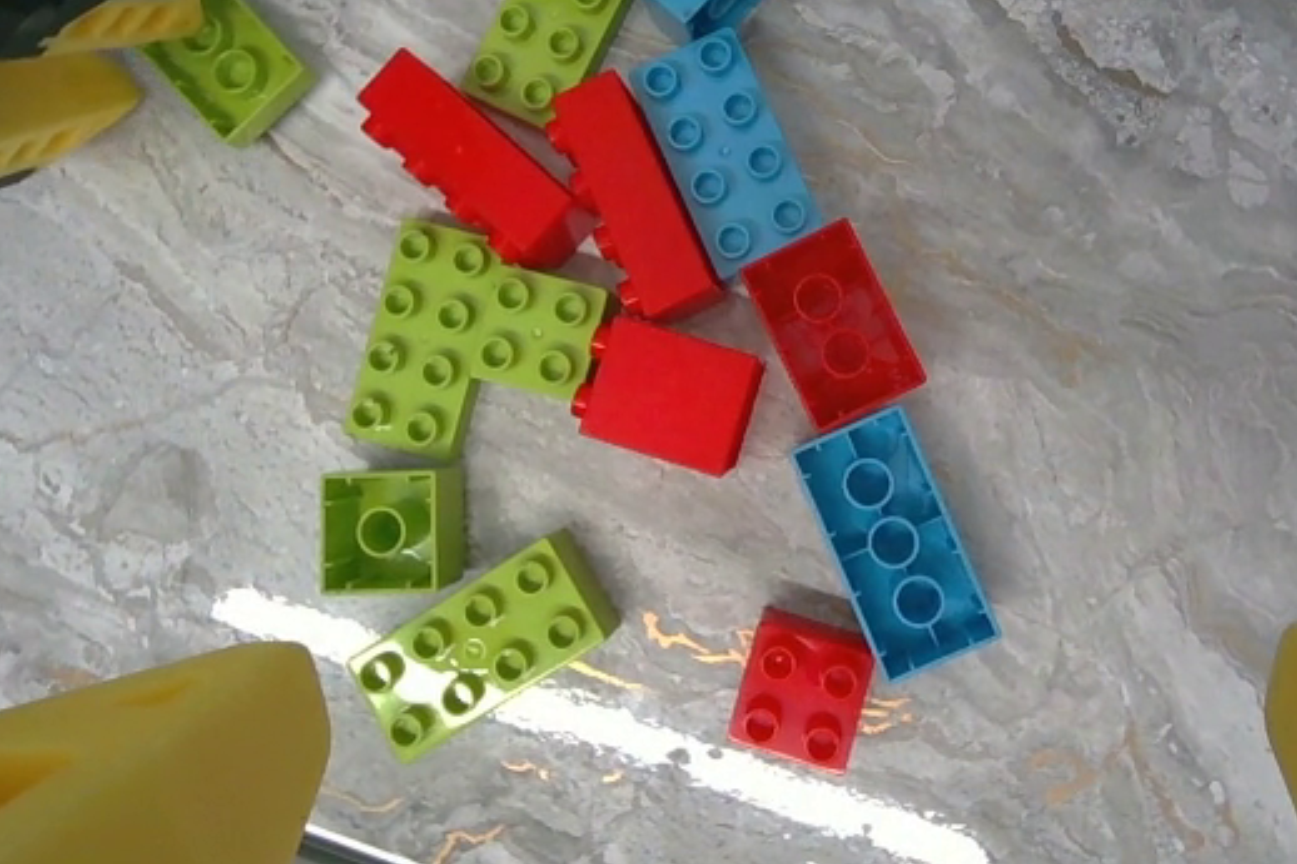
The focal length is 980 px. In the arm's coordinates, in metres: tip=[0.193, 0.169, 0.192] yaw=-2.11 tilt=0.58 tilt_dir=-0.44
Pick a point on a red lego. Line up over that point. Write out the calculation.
Red lego: at (850, 359)
Where the gripper would land: (836, 528)
Gap right in the image ≈ 0.004 m
Gap up in the image ≈ 0.043 m
Image right, in the arm's axes = (cos(yaw), sin(yaw)) = (cos(-2.11), sin(-2.11)) = (-0.513, -0.858)
Image up, in the arm's axes = (-sin(yaw), cos(yaw)) = (0.858, -0.513)
Move = gap right · image right + gap up · image up = 0.004 · (-0.513, -0.858) + 0.043 · (0.858, -0.513) = (0.035, -0.025) m
Target = tip + move = (0.193, 0.169) + (0.035, -0.025) = (0.228, 0.144) m
Distance to move = √(0.035² + (-0.025)²) = 0.043 m
Already lined up (within 0.02 m)? 0.043 ≥ 0.02, so no
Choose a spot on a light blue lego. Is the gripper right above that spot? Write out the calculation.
Light blue lego: at (922, 607)
Where the gripper would land: (836, 528)
Gap right in the image ≈ 0.021 m
Gap up in the image ≈ -0.020 m
Image right, in the arm's axes = (cos(yaw), sin(yaw)) = (cos(-2.11), sin(-2.11)) = (-0.513, -0.858)
Image up, in the arm's axes = (-sin(yaw), cos(yaw)) = (0.858, -0.513)
Move = gap right · image right + gap up · image up = 0.021 · (-0.513, -0.858) + (-0.020) · (0.858, -0.513) = (-0.028, -0.008) m
Target = tip + move = (0.193, 0.169) + (-0.028, -0.008) = (0.165, 0.161) m
Distance to move = √((-0.028)² + (-0.008)²) = 0.029 m
Lined up (within 0.02 m)? 0.029 ≥ 0.02, so no
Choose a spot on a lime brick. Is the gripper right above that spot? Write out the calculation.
Lime brick: at (534, 614)
Where the gripper would land: (836, 528)
Gap right in the image ≈ -0.080 m
Gap up in the image ≈ -0.021 m
Image right, in the arm's axes = (cos(yaw), sin(yaw)) = (cos(-2.11), sin(-2.11)) = (-0.513, -0.858)
Image up, in the arm's axes = (-sin(yaw), cos(yaw)) = (0.858, -0.513)
Move = gap right · image right + gap up · image up = -0.080 · (-0.513, -0.858) + (-0.021) · (0.858, -0.513) = (0.023, 0.079) m
Target = tip + move = (0.193, 0.169) + (0.023, 0.079) = (0.216, 0.248) m
Distance to move = √(0.023² + 0.079²) = 0.082 m
Lined up (within 0.02 m)? 0.082 ≥ 0.02, so no
